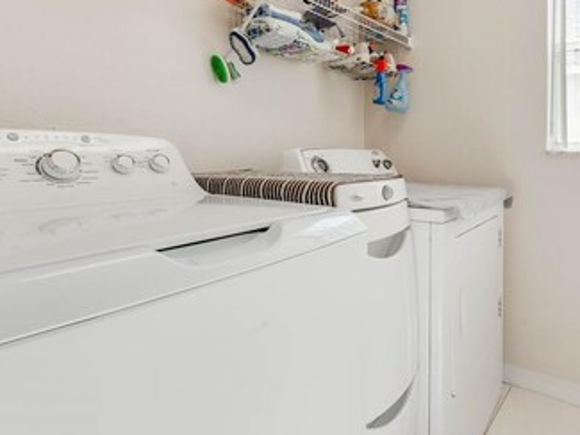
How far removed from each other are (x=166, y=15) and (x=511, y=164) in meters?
1.49

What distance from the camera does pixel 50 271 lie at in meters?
0.47

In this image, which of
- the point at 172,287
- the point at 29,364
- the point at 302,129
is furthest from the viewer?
the point at 302,129

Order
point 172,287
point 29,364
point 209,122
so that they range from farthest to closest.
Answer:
1. point 209,122
2. point 172,287
3. point 29,364

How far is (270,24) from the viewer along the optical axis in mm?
1356

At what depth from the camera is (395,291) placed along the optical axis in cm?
105

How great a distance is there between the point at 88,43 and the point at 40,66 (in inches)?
5.4

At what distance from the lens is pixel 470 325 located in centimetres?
136

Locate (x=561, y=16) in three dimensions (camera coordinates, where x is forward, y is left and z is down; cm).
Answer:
(146, -115, -85)

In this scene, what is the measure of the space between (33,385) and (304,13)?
158cm

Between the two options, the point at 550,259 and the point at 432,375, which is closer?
the point at 432,375

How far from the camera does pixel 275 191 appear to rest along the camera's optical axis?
3.37 feet

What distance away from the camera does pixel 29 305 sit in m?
0.45

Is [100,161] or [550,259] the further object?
[550,259]

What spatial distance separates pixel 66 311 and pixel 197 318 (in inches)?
5.6

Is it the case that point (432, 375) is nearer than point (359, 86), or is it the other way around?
point (432, 375)

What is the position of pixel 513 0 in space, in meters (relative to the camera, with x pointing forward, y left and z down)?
(1.56, -0.99, -0.96)

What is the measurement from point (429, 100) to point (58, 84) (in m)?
1.53

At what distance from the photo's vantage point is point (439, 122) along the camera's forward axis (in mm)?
1889

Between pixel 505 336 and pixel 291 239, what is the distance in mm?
1601

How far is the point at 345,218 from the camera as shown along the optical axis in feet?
2.61

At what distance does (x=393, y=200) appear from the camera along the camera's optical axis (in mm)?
1062

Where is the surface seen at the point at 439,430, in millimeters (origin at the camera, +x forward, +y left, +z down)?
(1248, -453, 604)
